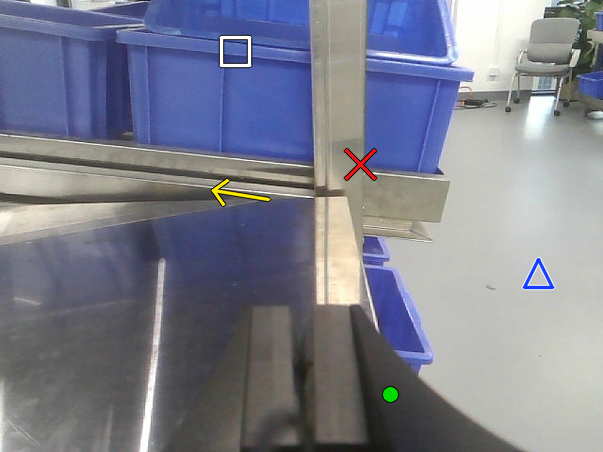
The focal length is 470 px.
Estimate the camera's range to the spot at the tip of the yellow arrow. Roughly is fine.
Roughly 0.61 m
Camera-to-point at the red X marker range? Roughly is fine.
Roughly 0.59 m
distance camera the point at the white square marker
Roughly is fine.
Roughly 0.61 m
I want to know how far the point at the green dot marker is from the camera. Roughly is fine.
Roughly 0.08 m
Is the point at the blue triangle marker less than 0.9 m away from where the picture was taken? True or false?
False
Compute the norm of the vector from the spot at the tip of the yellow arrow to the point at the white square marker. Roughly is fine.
Roughly 0.18 m
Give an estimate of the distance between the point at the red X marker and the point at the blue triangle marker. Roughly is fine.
Roughly 1.54 m
